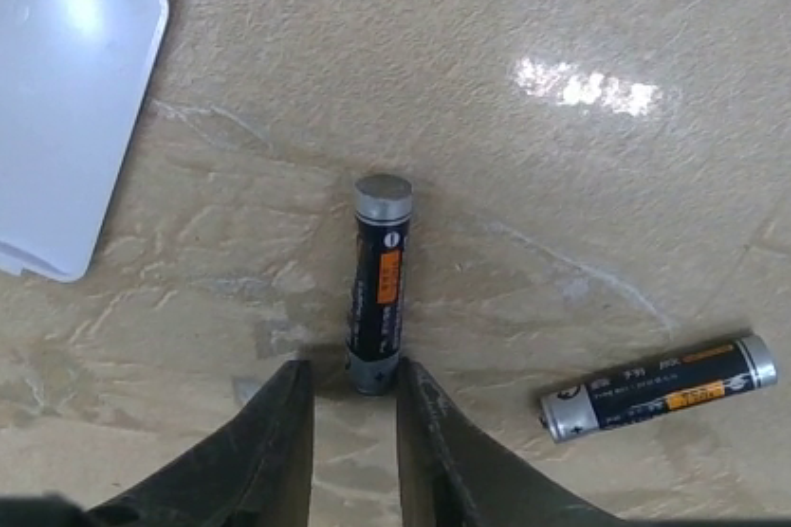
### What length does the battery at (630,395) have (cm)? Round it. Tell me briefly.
Somewhere around 4 cm.

